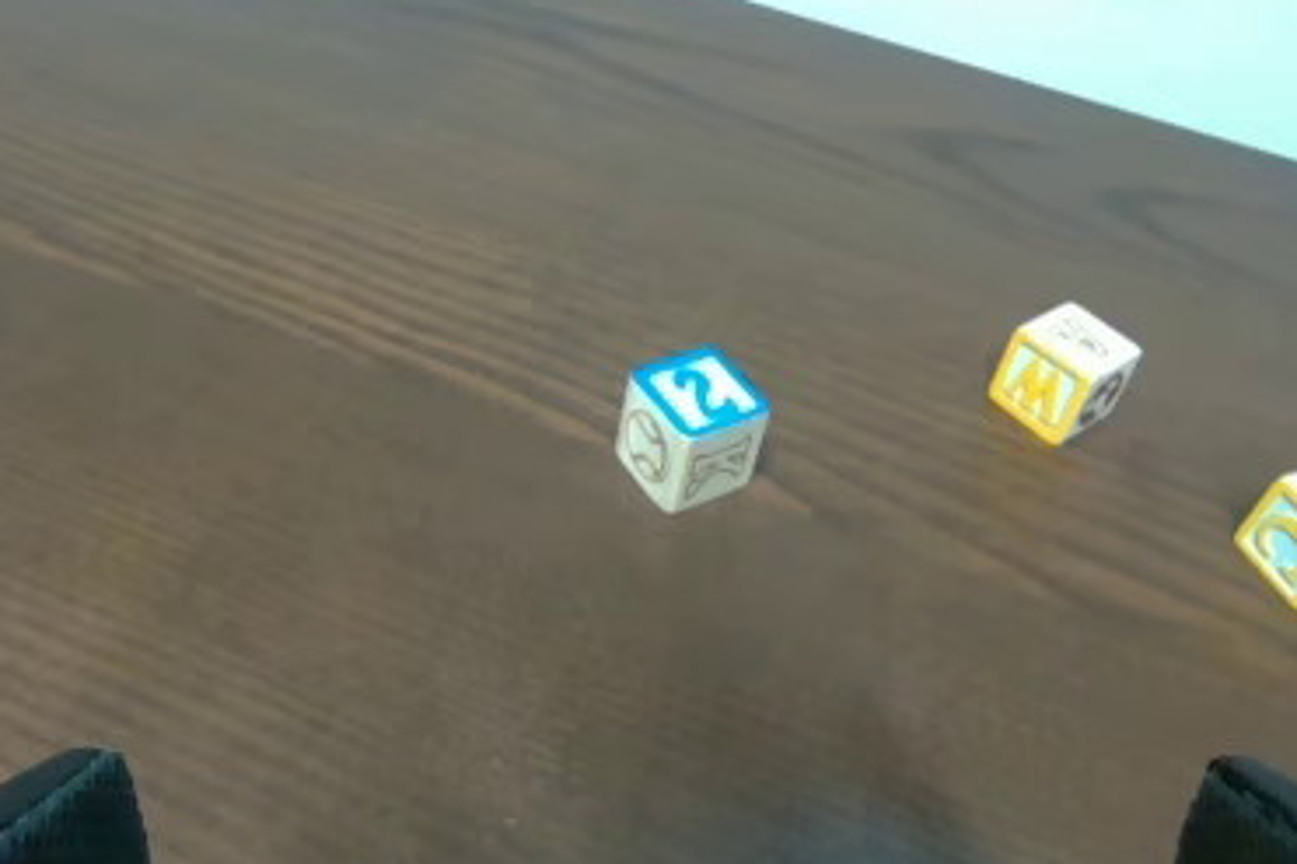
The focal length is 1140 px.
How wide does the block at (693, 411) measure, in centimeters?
4.4

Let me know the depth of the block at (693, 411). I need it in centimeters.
30.4

